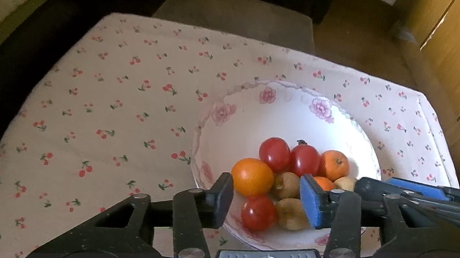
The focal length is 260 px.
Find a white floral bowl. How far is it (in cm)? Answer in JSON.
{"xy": [254, 112], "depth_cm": 27.2}
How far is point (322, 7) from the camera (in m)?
0.955
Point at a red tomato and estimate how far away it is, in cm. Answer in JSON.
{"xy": [258, 212], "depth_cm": 18.7}
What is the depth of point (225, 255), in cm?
6.1
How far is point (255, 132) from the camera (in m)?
0.265
